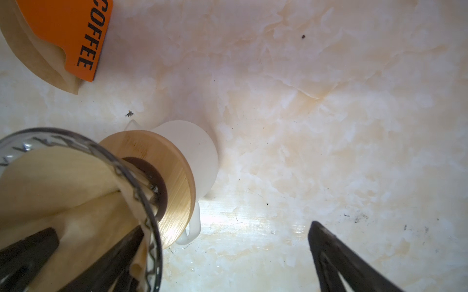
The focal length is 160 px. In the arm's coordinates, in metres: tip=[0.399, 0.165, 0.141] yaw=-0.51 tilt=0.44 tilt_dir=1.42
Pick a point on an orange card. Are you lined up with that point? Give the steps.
Orange card: at (70, 23)
Going straight down, the gripper lands at: (241, 172)
Error right in the picture ~ -0.186 m
Error up in the picture ~ 0.165 m
Picture right, in the arm's axes = (cos(yaw), sin(yaw)) = (cos(-0.51), sin(-0.51)) = (0.873, -0.488)
Picture up, in the arm's axes = (-sin(yaw), cos(yaw)) = (0.488, 0.873)
Move = error right * picture right + error up * picture up = -0.186 * (0.873, -0.488) + 0.165 * (0.488, 0.873) = (-0.082, 0.235) m
New position = tip + move = (0.399, 0.165) + (-0.082, 0.235) = (0.317, 0.400) m
Length of the move = sqrt((-0.082)**2 + 0.235**2) = 0.249 m
Lined up (within 0.02 m)? 0.249 >= 0.02, so no
